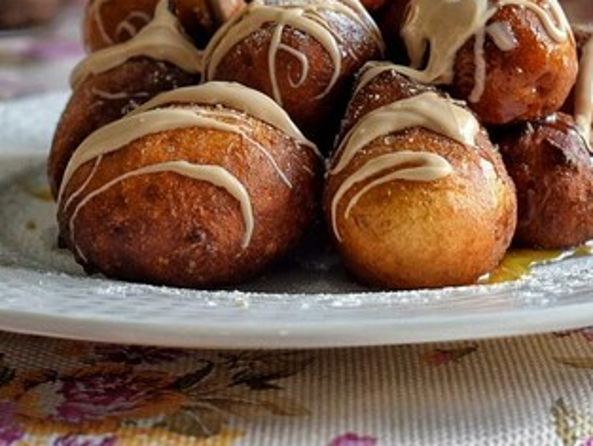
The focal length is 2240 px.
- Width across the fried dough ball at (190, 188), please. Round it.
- Probably around 6 cm.
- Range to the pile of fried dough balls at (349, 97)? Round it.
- About 54 cm from the camera.
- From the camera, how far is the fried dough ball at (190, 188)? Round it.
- Looks like 51 cm.
